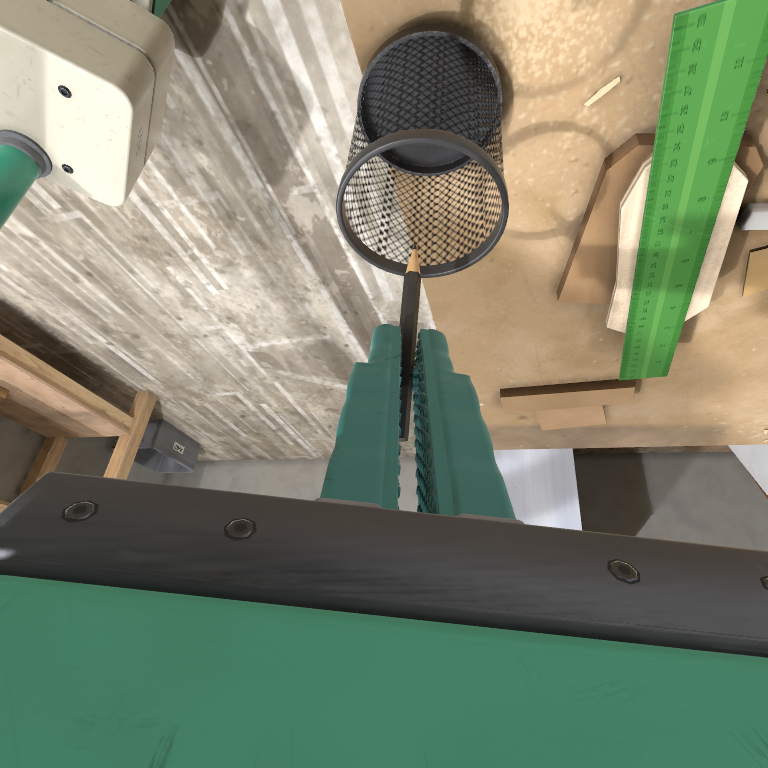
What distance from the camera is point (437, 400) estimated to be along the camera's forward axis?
0.142 m

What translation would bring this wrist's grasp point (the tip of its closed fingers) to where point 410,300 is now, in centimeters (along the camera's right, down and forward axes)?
(0.2, -2.5, 1.0)

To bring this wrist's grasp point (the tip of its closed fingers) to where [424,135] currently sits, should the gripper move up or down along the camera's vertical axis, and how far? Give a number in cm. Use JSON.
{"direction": "up", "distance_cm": 8.7}

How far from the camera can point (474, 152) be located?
0.641 feet

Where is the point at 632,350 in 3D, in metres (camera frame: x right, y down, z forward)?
(0.215, -0.029, 0.409)

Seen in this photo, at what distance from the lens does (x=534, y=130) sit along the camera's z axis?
11.18 inches

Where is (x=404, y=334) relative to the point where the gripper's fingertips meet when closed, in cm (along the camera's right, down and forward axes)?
(-0.1, -0.8, 0.4)

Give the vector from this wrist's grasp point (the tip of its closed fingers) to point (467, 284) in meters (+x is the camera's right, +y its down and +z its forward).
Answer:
(0.061, -0.071, 0.196)

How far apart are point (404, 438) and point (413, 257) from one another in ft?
0.291

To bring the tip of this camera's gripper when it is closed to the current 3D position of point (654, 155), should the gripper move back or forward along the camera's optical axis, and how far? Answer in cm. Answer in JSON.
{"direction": "forward", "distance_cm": 4.9}

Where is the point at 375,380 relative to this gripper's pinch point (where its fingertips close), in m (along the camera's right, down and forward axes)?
(-0.013, 0.013, -0.060)

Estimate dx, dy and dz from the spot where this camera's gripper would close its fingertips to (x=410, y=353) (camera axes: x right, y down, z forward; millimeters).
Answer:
(2, 0, 1)

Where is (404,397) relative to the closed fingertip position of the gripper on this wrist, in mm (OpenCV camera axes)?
(-1, 20, -5)

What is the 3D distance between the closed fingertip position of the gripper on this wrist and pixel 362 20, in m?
0.177

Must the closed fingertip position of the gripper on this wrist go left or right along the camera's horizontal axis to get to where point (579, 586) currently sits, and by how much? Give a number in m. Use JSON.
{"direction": "right", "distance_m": 0.018}

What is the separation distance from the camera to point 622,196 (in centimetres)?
30.4

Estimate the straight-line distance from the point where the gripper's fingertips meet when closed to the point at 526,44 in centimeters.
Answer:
17.8

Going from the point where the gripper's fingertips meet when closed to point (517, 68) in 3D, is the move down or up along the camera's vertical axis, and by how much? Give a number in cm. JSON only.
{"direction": "up", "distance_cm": 15.7}
